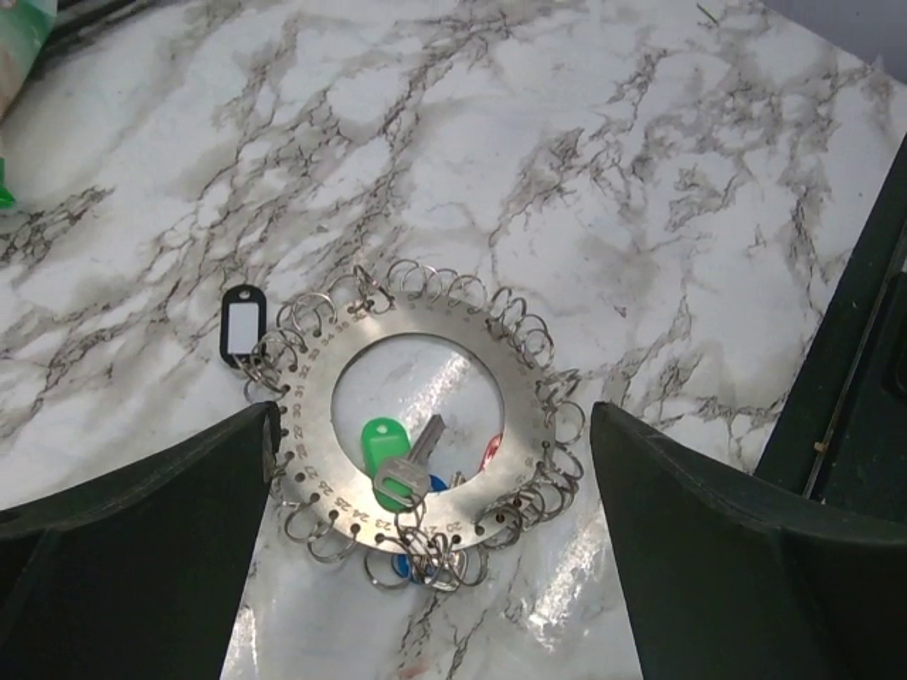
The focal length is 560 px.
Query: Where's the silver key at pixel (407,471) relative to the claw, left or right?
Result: Left.
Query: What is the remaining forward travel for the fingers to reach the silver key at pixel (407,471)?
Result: About 1.6 inches.
